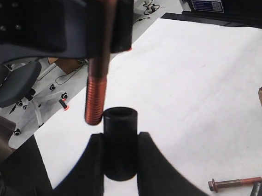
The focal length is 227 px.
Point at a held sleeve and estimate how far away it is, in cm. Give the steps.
Pixel: (120, 117)
Edge pixels: (119, 180), (120, 106)
Apparent span = sqrt((120 - 119)**2 + (180 - 106)**2) = 74 px
Real span ~ 3.5 cm
Distance from the camera = focal length * real span / apparent span = 227 * 3.5 / 74 = 10.7 cm
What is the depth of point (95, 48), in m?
0.10
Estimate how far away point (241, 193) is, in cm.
33.4
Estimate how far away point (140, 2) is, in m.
2.50
